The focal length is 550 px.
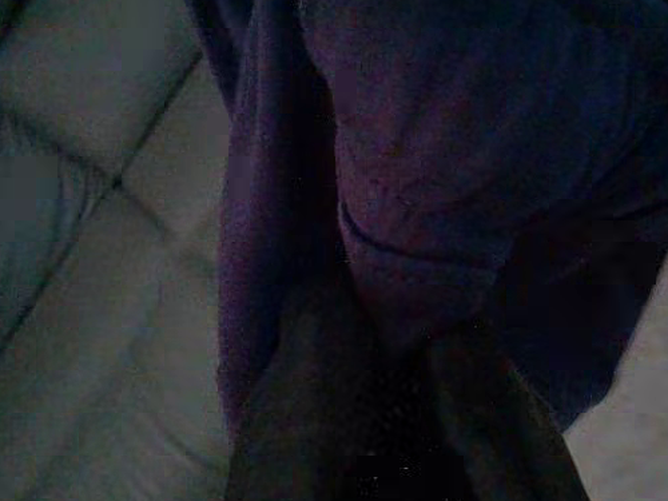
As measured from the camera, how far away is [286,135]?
81 mm

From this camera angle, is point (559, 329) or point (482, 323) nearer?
point (482, 323)

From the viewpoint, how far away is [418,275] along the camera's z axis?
0.063 m

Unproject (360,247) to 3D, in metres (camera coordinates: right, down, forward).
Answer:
(0.003, 0.000, 0.068)

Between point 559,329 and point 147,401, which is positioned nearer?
point 559,329

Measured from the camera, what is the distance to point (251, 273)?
87 millimetres

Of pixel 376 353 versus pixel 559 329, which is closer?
pixel 376 353

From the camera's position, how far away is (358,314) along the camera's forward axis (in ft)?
0.231

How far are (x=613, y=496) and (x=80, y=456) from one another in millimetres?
606

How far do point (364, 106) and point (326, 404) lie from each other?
3.2 cm

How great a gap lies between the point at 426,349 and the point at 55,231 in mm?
830

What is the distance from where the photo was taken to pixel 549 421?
6.3 cm

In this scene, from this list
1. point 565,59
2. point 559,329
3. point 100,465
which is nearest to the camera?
point 565,59

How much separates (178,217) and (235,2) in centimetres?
57.7

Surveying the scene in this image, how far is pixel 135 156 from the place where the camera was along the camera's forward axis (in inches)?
31.57

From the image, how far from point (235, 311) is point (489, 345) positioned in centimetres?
4.3

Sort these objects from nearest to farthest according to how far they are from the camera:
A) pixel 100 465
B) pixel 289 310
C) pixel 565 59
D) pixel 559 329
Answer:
pixel 565 59
pixel 289 310
pixel 559 329
pixel 100 465

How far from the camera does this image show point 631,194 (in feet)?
0.218

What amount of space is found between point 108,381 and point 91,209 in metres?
0.315

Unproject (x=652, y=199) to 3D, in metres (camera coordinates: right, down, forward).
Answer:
(0.040, -0.006, 0.067)

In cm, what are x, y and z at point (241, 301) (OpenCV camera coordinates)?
(-1.5, 0.8, 8.9)

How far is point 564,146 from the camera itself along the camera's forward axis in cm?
5.6

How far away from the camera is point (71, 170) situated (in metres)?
0.798
